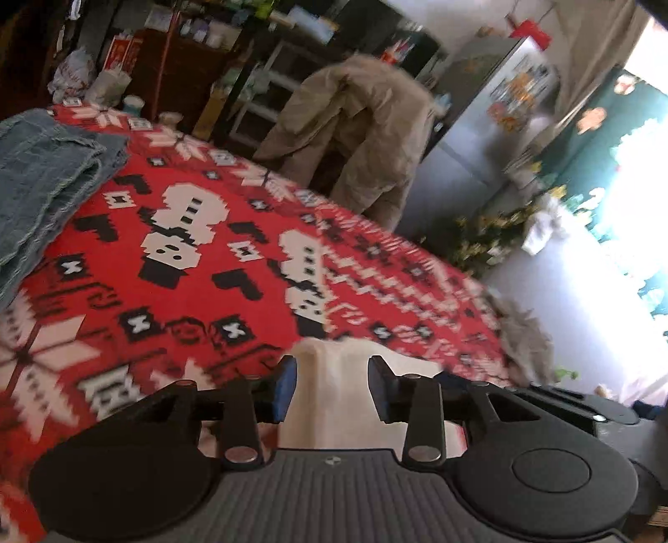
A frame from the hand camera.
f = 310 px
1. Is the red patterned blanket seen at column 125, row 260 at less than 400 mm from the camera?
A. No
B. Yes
B.
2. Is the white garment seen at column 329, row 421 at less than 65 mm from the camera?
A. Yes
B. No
B.
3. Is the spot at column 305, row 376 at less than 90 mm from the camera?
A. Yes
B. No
B.
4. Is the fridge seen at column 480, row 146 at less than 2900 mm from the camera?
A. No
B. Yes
B.
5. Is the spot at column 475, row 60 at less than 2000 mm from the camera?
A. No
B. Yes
B.
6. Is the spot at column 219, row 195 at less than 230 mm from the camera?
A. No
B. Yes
A.
